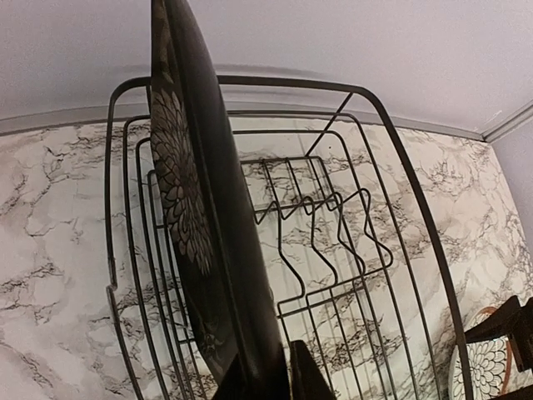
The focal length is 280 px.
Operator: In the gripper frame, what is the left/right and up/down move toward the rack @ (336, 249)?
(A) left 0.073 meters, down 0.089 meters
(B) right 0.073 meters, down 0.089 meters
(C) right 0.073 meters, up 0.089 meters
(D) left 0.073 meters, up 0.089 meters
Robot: (B) right 0.073 meters, down 0.089 meters
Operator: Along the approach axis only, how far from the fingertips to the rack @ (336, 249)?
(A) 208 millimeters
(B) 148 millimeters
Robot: (A) 208 millimeters
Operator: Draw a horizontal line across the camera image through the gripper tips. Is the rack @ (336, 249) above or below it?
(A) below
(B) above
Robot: (B) above
